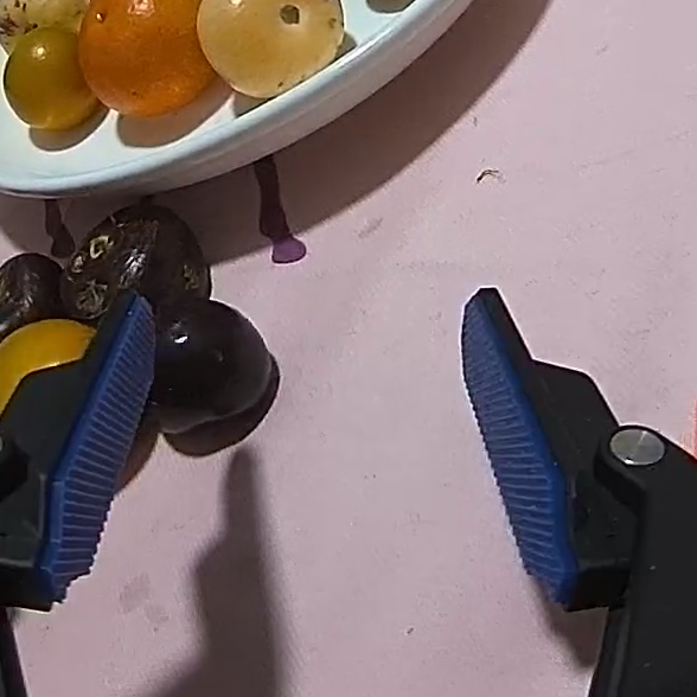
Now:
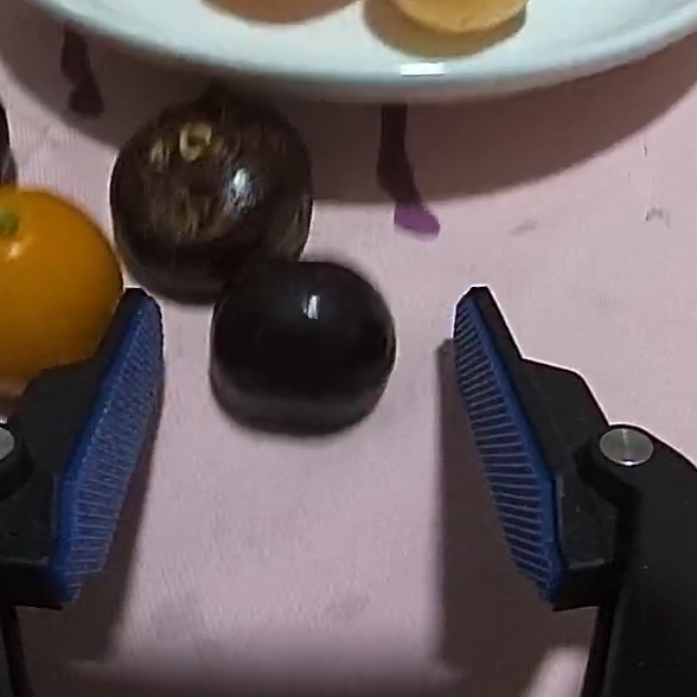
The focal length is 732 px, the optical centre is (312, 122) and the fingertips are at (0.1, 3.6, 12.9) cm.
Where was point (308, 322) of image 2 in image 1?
[181, 348]
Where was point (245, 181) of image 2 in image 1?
[135, 263]
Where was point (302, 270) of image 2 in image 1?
[173, 313]
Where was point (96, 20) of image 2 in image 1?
[51, 184]
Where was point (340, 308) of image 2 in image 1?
[204, 333]
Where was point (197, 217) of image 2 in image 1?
[101, 298]
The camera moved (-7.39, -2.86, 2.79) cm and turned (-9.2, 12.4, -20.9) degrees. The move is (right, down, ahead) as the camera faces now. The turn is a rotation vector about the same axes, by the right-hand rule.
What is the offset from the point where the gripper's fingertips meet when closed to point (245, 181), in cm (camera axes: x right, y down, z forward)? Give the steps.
In image 1: (135, 263)
Lens distortion: small
Without the rotation = (135, 263) rotated by (9.2, -12.4, 20.9) degrees = (-60, 45)
Disparity in x = -60 − 245 = -305 px
Pixels from centre = -60 − 312 = -372 px
Depth = (focal length × move right − pixels from centre × move ahead) ÷ disparity = (732 × (-7.39) − (-372) × 2.79) ÷ (-305) = (-5409.48 − (-1037.88)) ÷ (-305) = -4371.6 ÷ (-305) = 14.3 cm
Right of the camera = (x − centre x) × depth ÷ focal length = (245 − 312) × 14.3 ÷ 732 = -1.3 cm
Down from the camera = (y − centre y) × depth ÷ focal length = (181 − 122) × 14.3 ÷ 732 = 1.2 cm
From the fingertips = (right, down, depth) − fingertips = (-1.3, 1.2, 14.3) − (0.1, 3.6, 12.9) = (-1.4, -2.4, 1.4) cm
Between the fingers? no
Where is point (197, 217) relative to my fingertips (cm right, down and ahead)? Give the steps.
In image 1: (101, 298)
Lens distortion: small
Without the rotation = (101, 298) rotated by (9.2, -12.4, 20.9) degrees = (-110, 67)
Disparity in x = -110 − 197 = -307 px
Pixels from centre = -110 − 312 = -422 px
Depth = (focal length × move right − pixels from centre × move ahead) ÷ disparity = (732 × (-7.39) − (-422) × 2.79) ÷ (-307) = (-5409.48 − (-1177.38)) ÷ (-307) = -4232.1 ÷ (-307) = 13.8 cm
Right of the camera = (x − centre x) × depth ÷ focal length = (197 − 312) × 13.8 ÷ 732 = -2.2 cm
Down from the camera = (y − centre y) × depth ÷ focal length = (217 − 122) × 13.8 ÷ 732 = 1.8 cm
From the fingertips = (right, down, depth) − fingertips = (-2.2, 1.8, 13.8) − (0.1, 3.6, 12.9) = (-2.3, -1.8, 0.9) cm
Between the fingers? maybe
